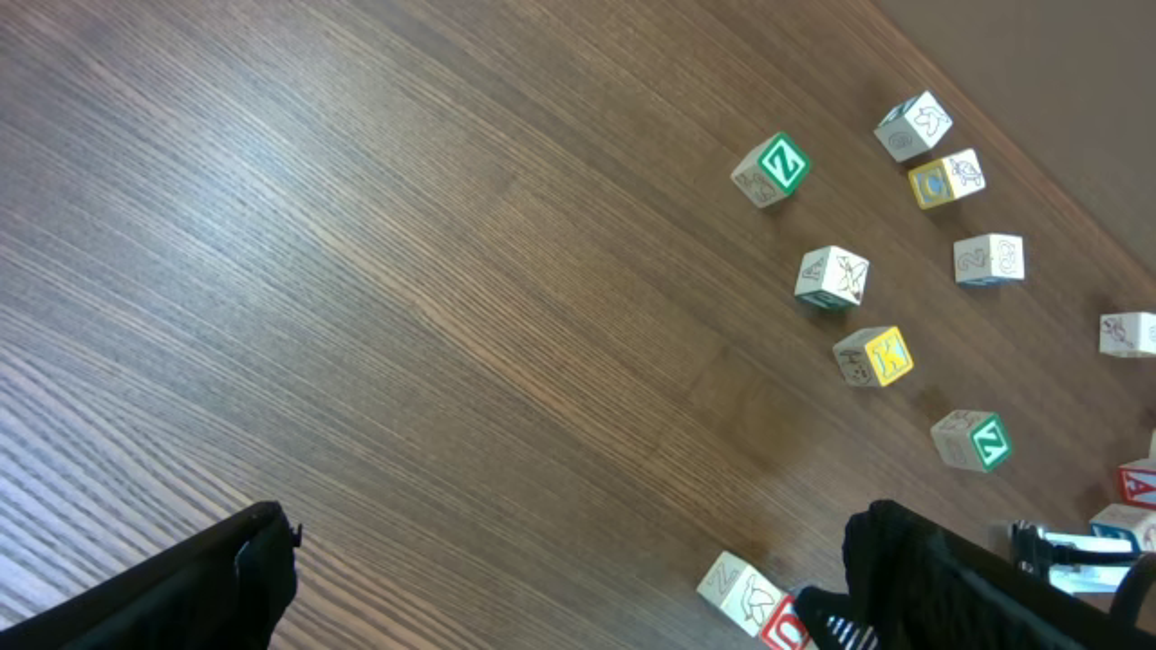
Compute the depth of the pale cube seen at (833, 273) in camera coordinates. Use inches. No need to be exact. roughly 14 inches
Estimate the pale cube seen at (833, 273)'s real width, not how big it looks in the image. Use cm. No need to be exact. roughly 4 centimetres
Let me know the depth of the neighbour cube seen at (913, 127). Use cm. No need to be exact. roughly 39 centimetres
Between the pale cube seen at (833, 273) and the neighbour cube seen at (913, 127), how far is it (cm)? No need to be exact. roughly 13 centimetres
